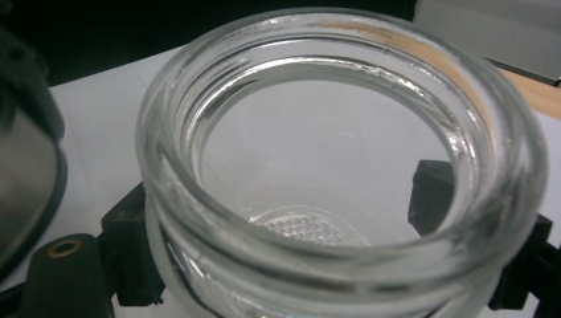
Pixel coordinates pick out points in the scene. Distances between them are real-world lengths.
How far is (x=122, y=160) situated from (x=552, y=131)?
41.3cm

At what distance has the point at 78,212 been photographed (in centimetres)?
24.2

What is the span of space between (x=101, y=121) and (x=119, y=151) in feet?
0.225

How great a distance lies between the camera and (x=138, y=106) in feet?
1.136

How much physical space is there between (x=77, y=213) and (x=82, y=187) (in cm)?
3.1

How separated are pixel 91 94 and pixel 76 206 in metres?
0.188

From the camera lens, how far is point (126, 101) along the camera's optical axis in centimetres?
35.7

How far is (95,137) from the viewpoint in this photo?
0.311m

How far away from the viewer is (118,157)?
0.287 metres

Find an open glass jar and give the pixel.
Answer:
(338, 172)

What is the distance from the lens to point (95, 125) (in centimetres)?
32.6

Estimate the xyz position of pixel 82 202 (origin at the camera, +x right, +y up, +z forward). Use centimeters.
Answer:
(-17.3, -3.8, 25.0)

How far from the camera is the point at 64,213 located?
242 millimetres

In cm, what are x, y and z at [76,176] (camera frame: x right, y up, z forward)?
(-19.4, -1.7, 27.2)

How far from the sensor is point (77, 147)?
30.1 cm
